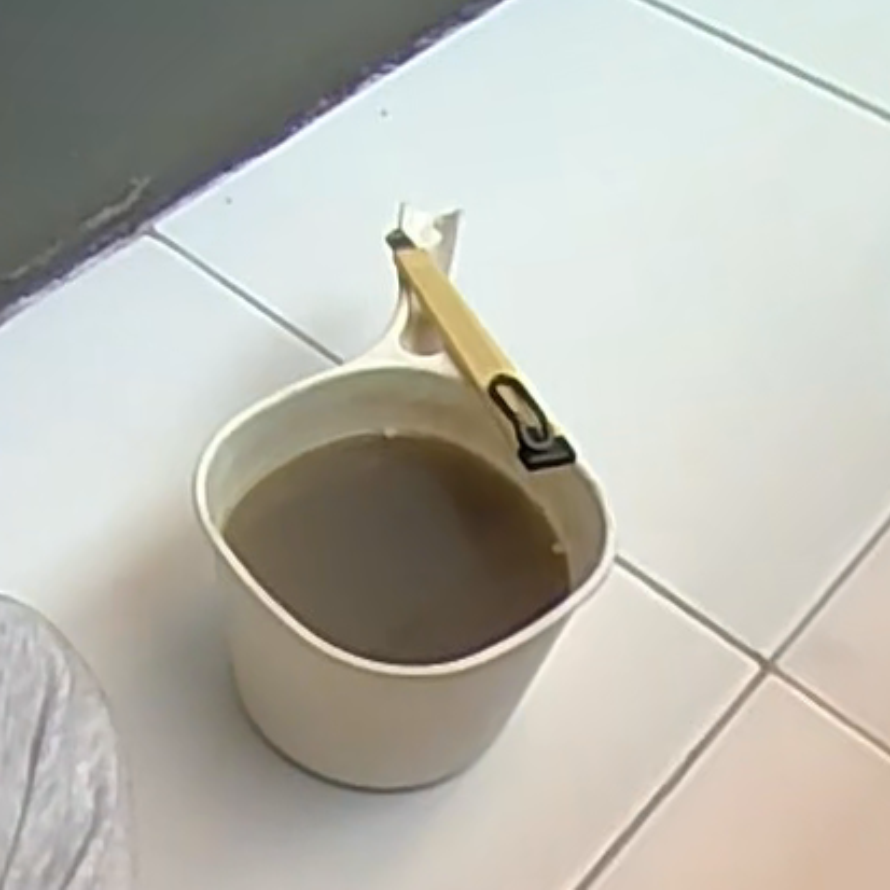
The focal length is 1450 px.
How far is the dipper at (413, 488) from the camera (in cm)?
62.8
